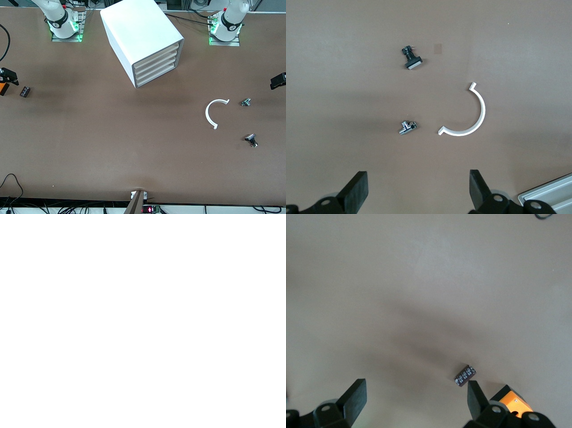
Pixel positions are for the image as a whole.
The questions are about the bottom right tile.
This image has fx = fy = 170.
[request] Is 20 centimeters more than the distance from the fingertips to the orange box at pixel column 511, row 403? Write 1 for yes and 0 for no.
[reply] 0
